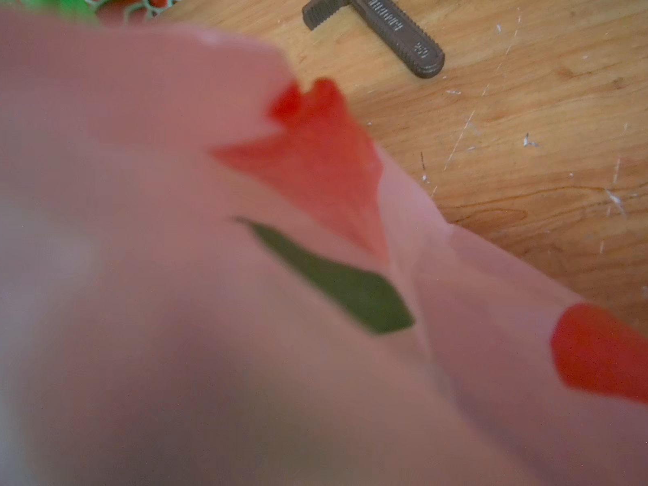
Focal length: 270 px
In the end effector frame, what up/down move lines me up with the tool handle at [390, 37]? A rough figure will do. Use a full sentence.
Seen from the wrist camera, the tool handle at [390, 37] sits off the gripper axis vertically, at 116 mm up.
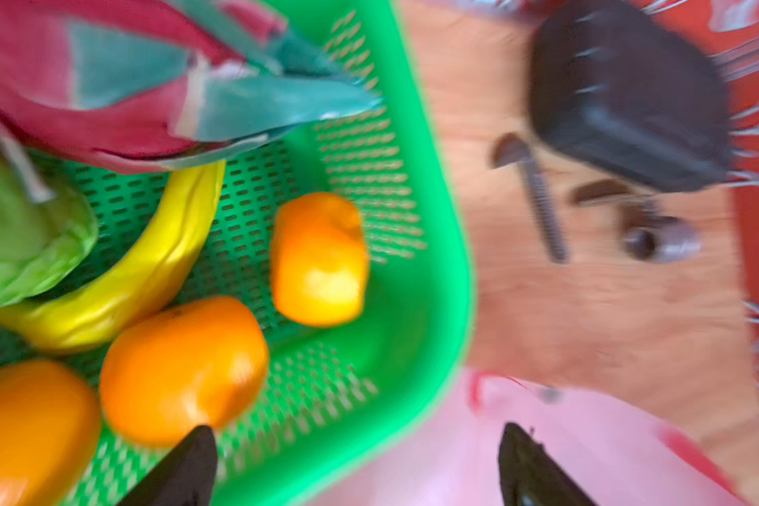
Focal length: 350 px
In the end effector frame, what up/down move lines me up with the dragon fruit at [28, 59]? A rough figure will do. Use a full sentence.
Seen from the wrist camera, the dragon fruit at [28, 59] sits off the gripper axis vertically, at 88 mm up.
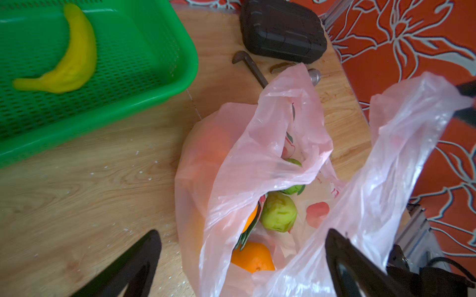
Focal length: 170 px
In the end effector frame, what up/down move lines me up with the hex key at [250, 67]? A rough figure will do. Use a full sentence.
Seen from the wrist camera, the hex key at [250, 67] sits off the gripper axis vertically, at 59 mm up.
